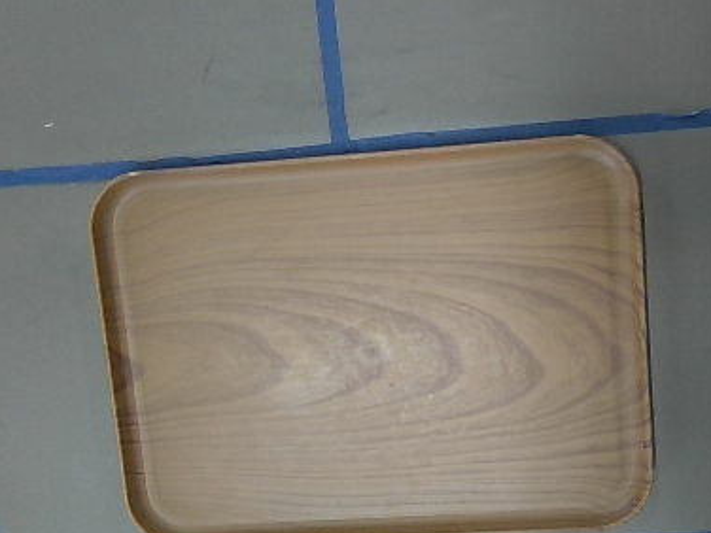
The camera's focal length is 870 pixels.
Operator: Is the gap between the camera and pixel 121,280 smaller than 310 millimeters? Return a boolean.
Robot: False
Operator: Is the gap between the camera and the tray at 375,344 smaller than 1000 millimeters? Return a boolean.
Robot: True
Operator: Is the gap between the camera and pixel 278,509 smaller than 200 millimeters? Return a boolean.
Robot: False
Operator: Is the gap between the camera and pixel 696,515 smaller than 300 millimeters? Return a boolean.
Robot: False
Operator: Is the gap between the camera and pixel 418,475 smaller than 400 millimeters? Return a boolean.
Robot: False
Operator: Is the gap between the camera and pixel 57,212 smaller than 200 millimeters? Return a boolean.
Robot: False
